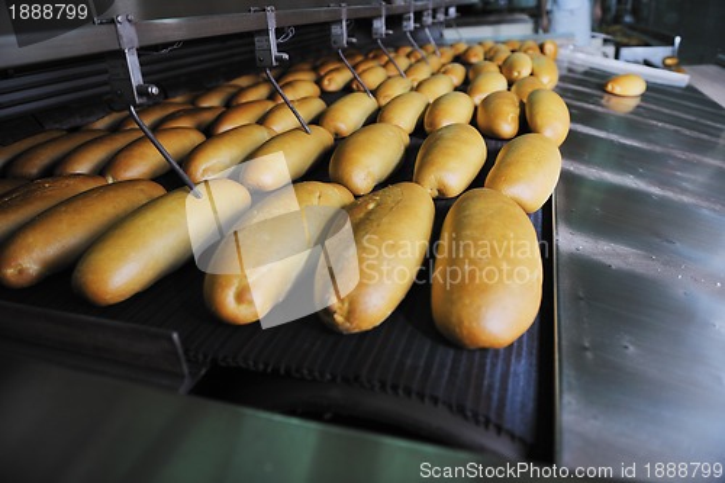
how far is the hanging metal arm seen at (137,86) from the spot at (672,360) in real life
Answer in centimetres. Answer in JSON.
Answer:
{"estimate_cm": 62.2}
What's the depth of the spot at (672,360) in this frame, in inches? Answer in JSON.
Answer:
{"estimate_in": 20.5}
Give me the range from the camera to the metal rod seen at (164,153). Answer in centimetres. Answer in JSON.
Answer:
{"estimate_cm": 62.2}
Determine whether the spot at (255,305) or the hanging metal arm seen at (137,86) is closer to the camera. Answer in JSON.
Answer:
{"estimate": "spot at (255,305)"}
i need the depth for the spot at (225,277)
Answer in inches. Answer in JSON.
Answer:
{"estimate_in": 20.0}
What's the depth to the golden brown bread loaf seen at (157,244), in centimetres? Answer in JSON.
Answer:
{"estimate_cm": 56.5}
